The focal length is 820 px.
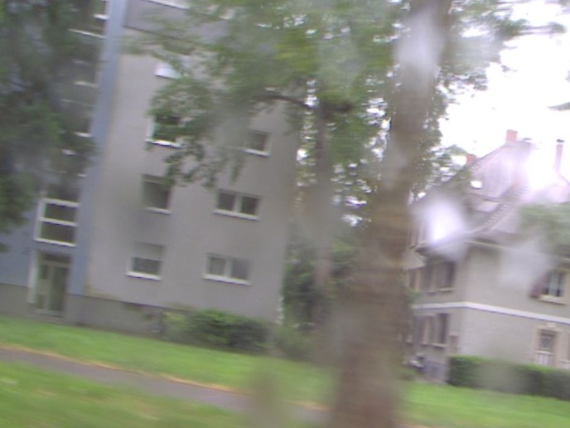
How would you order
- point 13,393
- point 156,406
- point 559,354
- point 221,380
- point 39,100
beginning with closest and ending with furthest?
point 13,393, point 156,406, point 221,380, point 39,100, point 559,354

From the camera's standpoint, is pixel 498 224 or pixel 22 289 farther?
pixel 498 224

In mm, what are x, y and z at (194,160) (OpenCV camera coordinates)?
(-3716, -2129, 37110)

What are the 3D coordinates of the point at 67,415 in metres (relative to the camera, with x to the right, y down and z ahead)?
(-2.15, 1.96, 8.58)

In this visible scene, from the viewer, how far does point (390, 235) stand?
24.7 ft

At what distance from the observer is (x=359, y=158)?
33445 millimetres

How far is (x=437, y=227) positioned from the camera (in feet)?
153

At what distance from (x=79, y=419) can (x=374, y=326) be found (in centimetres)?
309

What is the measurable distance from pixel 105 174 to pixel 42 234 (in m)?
3.50

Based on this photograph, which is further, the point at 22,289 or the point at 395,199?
the point at 22,289

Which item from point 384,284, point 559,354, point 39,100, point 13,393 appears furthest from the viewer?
point 559,354

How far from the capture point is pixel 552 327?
38.2 metres

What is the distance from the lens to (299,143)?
123 feet

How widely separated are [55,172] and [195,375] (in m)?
17.5

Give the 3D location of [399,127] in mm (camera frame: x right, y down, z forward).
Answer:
(1064, -766, 7618)

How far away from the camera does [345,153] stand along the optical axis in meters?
33.4

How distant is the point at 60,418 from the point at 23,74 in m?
19.7

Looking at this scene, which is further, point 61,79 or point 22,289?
point 22,289

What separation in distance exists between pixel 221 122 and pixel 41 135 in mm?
7623

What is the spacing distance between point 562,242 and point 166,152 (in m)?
21.4

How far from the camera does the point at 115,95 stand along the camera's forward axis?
37058 mm

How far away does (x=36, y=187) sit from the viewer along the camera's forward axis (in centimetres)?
3027

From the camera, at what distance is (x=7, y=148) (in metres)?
27.3
